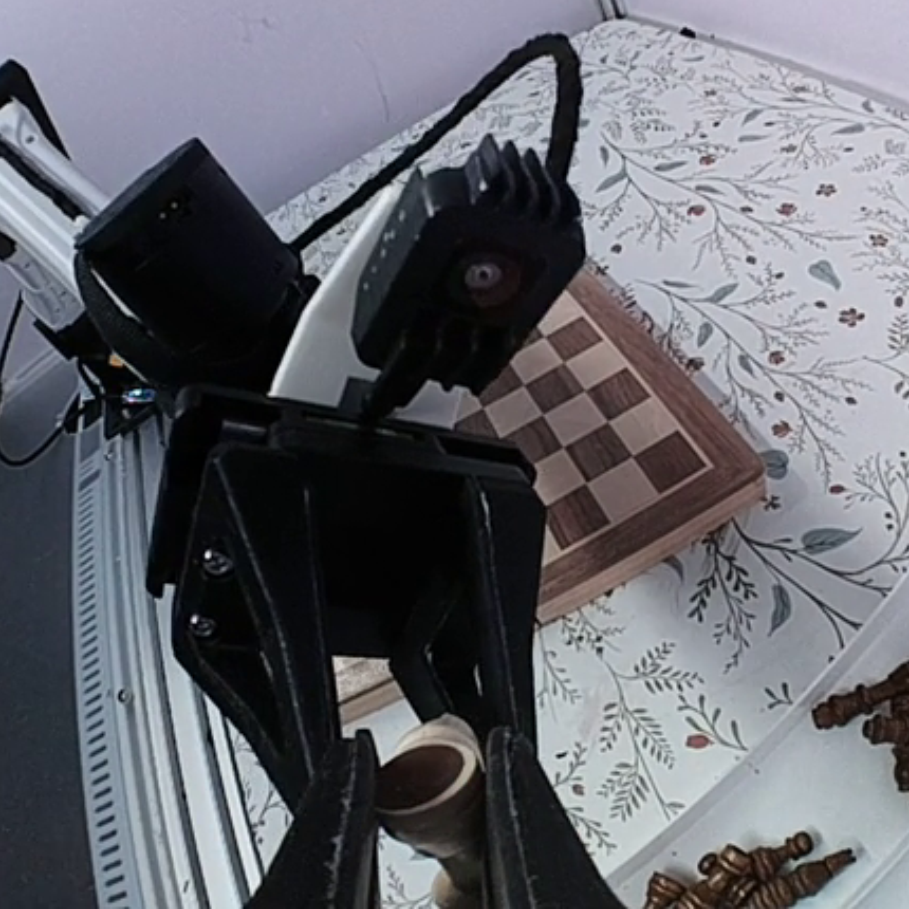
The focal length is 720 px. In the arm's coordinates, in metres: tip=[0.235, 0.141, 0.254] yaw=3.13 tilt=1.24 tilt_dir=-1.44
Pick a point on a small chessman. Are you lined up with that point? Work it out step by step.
Small chessman: at (738, 878)
Going straight down, the gripper lands at: (649, 876)
Error right in the image ~ 0.038 m
Error up in the image ~ -0.010 m
Image right, in the arm's axes = (cos(yaw), sin(yaw)) = (cos(3.13), sin(3.13)) = (-1.000, 0.012)
Image up, in the arm's axes = (-sin(yaw), cos(yaw)) = (-0.012, -1.000)
Move = error right * image right + error up * image up = 0.038 * (-1.000, 0.012) + (-0.010) * (-0.012, -1.000) = (-0.038, 0.010) m
Target = tip + move = (0.235, 0.141) + (-0.038, 0.010) = (0.197, 0.151) m
Distance to move = sqrt((-0.038)**2 + 0.010**2) = 0.039 m
Lined up (within 0.02 m)? 0.039 >= 0.02, so no
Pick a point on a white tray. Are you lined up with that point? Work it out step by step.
White tray: at (808, 781)
Going straight down, the gripper lands at: (649, 876)
Error right in the image ~ 0.076 m
Error up in the image ~ 0.028 m
Image right, in the arm's axes = (cos(yaw), sin(yaw)) = (cos(3.13), sin(3.13)) = (-1.000, 0.012)
Image up, in the arm's axes = (-sin(yaw), cos(yaw)) = (-0.012, -1.000)
Move = error right * image right + error up * image up = 0.076 * (-1.000, 0.012) + 0.028 * (-0.012, -1.000) = (-0.076, -0.027) m
Target = tip + move = (0.235, 0.141) + (-0.076, -0.027) = (0.159, 0.114) m
Distance to move = sqrt((-0.076)**2 + (-0.027)**2) = 0.081 m
Lined up (within 0.02 m)? 0.081 >= 0.02, so no
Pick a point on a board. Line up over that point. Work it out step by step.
Board: at (643, 470)
Going straight down, the gripper lands at: (649, 876)
Error right in the image ~ 0.034 m
Error up in the image ~ 0.205 m
Image right, in the arm's axes = (cos(yaw), sin(yaw)) = (cos(3.13), sin(3.13)) = (-1.000, 0.012)
Image up, in the arm's axes = (-sin(yaw), cos(yaw)) = (-0.012, -1.000)
Move = error right * image right + error up * image up = 0.034 * (-1.000, 0.012) + 0.205 * (-0.012, -1.000) = (-0.036, -0.205) m
Target = tip + move = (0.235, 0.141) + (-0.036, -0.205) = (0.199, -0.064) m
Distance to move = sqrt((-0.036)**2 + (-0.205)**2) = 0.208 m
Already lined up (within 0.02 m)? 0.208 >= 0.02, so no
